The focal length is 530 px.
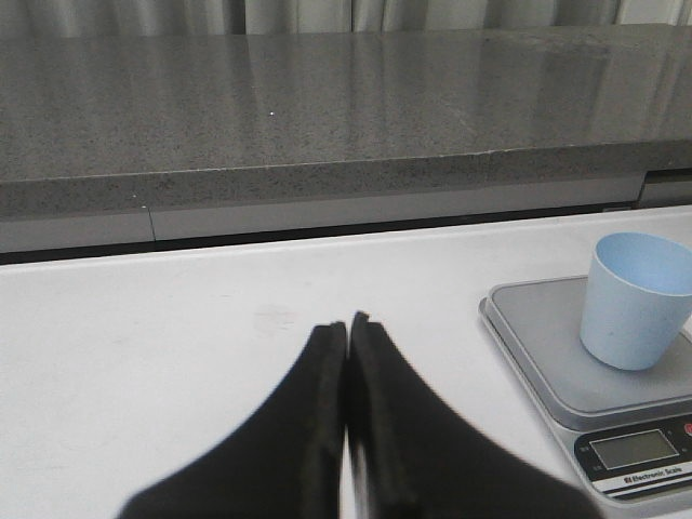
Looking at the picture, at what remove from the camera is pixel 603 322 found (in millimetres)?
378

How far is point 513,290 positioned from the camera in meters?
0.473

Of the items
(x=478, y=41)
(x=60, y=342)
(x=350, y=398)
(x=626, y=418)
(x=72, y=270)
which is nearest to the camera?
(x=350, y=398)

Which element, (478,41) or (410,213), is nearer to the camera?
(410,213)

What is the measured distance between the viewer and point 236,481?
6.2cm

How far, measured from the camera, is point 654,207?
68.6cm

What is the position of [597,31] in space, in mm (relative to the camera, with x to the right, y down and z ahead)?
(518, -421, 1107)

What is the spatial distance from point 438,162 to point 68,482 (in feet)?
1.431

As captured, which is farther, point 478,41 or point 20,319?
point 478,41

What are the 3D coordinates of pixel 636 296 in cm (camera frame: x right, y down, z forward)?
(18.6, 3.9, 34.4)

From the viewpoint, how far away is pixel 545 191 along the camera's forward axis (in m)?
0.641

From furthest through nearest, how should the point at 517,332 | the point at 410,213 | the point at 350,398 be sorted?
the point at 410,213 → the point at 517,332 → the point at 350,398

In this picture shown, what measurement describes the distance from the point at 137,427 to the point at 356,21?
0.925 metres

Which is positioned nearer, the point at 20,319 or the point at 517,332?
the point at 517,332

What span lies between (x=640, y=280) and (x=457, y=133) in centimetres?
29.0

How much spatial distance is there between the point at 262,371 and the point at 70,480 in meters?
0.150

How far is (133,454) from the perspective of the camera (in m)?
0.375

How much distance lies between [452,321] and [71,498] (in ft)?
1.068

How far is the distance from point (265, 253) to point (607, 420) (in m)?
0.360

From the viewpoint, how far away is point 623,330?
0.367 metres

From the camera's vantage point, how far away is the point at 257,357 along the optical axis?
1.486 ft

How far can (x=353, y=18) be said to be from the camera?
1.092 m

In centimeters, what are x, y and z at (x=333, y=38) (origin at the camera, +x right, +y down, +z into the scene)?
(-2.6, -38.1, 102.8)
